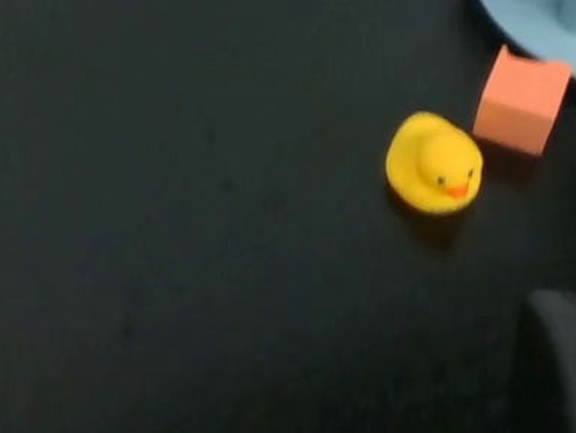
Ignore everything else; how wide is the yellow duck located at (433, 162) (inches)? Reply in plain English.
Maybe 2.0 in.
